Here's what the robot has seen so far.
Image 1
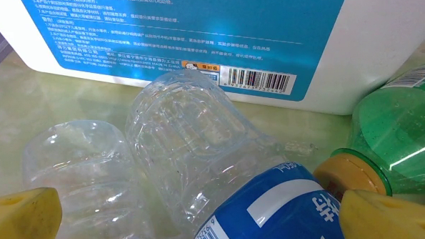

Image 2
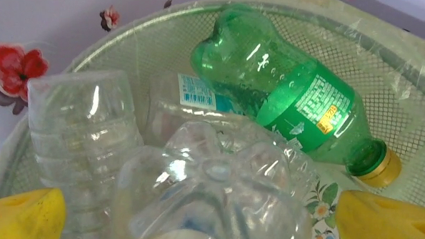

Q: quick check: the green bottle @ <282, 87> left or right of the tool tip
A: Right
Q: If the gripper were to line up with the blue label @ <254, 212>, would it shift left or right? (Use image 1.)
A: Right
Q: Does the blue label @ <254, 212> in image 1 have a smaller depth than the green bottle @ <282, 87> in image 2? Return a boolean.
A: True
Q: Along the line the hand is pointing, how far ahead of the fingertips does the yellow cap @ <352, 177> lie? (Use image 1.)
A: 2.6 cm
